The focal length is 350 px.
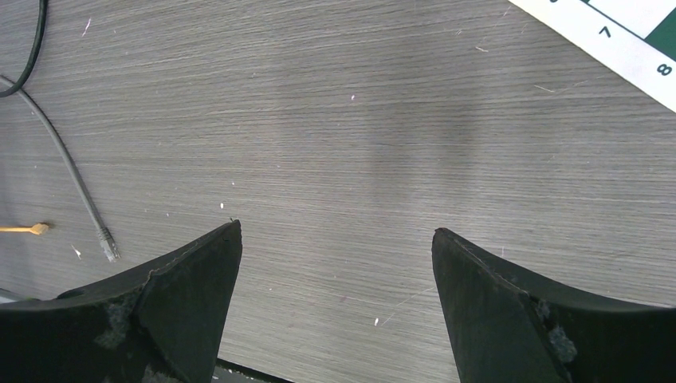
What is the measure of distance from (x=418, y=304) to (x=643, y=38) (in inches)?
9.10

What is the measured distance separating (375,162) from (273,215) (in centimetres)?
11.3

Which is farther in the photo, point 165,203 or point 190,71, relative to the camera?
point 165,203

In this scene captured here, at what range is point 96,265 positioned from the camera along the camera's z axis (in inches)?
17.99

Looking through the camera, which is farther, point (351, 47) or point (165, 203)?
point (165, 203)

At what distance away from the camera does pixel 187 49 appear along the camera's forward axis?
319 millimetres

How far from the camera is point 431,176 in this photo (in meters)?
0.26

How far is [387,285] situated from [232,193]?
6.74 inches

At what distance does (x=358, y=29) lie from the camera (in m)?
0.26

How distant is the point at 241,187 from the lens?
33.2cm

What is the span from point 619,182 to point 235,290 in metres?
0.34

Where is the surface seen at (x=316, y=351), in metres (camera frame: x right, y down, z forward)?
(-0.023, 0.159, 0.344)

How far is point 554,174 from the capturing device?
0.750ft

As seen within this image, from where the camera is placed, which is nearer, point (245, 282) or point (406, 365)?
point (406, 365)

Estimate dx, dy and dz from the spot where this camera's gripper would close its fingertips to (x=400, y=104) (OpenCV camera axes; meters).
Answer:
(0.048, -0.082, 0.107)

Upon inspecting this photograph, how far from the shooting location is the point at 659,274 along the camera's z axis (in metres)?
0.22

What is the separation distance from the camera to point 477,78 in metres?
0.23

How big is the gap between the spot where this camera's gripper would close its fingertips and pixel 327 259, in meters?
0.17

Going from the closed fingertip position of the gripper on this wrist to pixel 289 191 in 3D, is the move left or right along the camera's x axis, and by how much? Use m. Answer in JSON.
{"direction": "left", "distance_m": 0.042}

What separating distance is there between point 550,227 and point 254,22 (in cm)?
27.8

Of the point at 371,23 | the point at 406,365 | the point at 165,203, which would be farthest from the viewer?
the point at 165,203

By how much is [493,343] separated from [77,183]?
505 mm

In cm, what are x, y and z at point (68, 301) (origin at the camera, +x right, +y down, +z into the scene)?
(-5.3, 2.1, 6.7)

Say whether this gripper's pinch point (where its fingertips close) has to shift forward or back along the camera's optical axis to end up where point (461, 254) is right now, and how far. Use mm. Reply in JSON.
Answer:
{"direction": "back", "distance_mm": 40}

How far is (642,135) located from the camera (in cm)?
20.6

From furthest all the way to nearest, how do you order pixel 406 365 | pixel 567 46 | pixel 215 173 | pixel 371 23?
pixel 215 173, pixel 406 365, pixel 371 23, pixel 567 46

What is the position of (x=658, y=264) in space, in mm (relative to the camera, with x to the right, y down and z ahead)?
(203, 46, 218)
